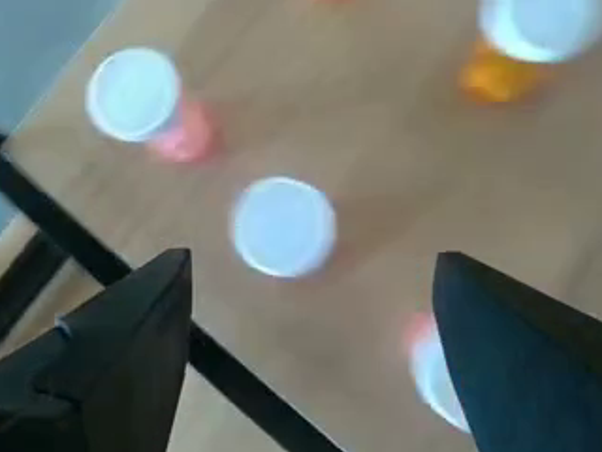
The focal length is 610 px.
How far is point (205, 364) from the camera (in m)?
0.188
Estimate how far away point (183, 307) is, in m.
0.094
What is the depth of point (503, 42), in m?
0.165
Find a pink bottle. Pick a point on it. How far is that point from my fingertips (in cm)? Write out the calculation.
Where the fingertips would meet: at (325, 281), depth ≈ 11.0 cm
Pink bottle: at (142, 112), depth ≈ 17.1 cm
Forward = object depth - fingertip depth = 17.1 - 11.0 = 6.1 cm
Right of the fingertips ≈ -4.6 cm
Down from the fingertips ≈ -3.7 cm
Straight-line distance = sqrt(forward^2 + right^2 + down^2) = sqrt(6.1^2 + (-4.6)^2 + (-3.7)^2) = 8.5 cm
